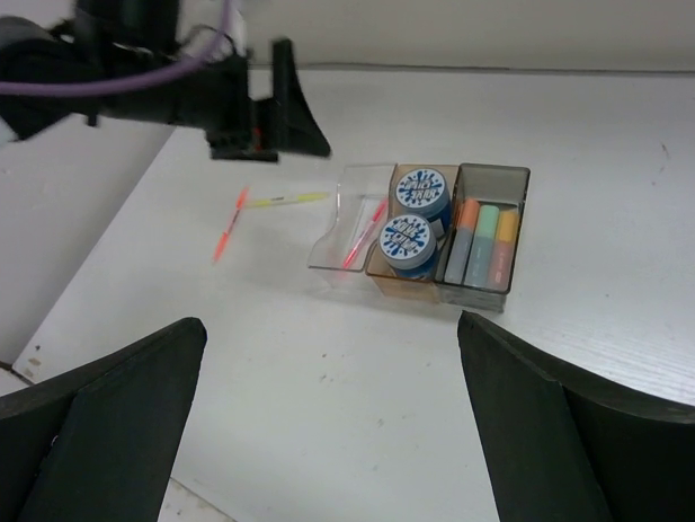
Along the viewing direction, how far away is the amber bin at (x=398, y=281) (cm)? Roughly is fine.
It's roughly 50 cm from the lens.
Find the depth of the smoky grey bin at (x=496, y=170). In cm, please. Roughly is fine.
The camera is 52 cm from the smoky grey bin at (x=496, y=170).
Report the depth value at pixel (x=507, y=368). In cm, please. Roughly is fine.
11 cm.
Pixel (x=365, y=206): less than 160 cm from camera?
Yep.
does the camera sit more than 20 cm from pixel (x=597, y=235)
Yep.
